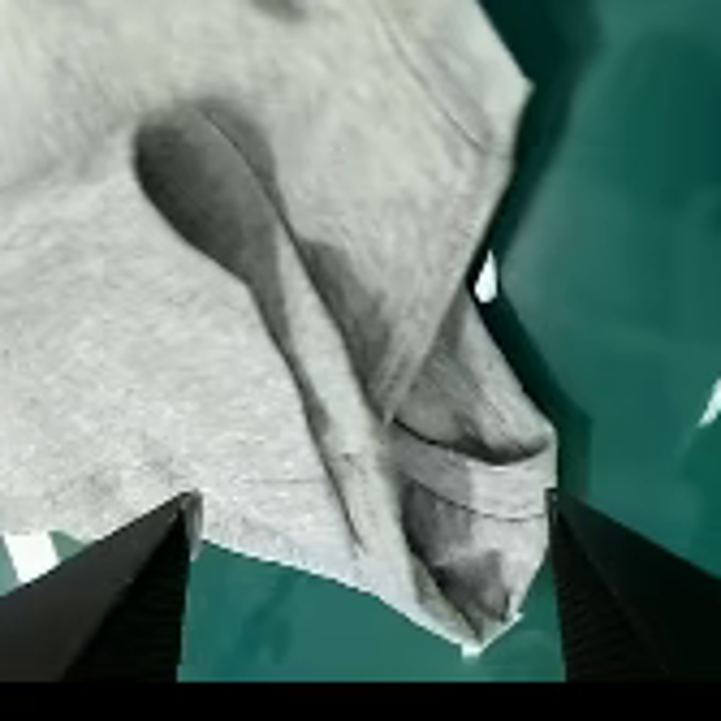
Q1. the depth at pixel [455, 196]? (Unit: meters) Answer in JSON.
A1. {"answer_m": 0.223}

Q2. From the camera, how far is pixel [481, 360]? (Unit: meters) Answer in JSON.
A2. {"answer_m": 0.247}

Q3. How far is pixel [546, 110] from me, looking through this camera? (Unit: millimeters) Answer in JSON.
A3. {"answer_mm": 225}

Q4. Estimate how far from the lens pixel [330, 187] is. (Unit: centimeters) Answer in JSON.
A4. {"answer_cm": 23.3}

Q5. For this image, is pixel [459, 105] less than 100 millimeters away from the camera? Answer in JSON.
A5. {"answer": false}

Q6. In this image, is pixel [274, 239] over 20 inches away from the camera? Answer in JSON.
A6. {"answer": false}

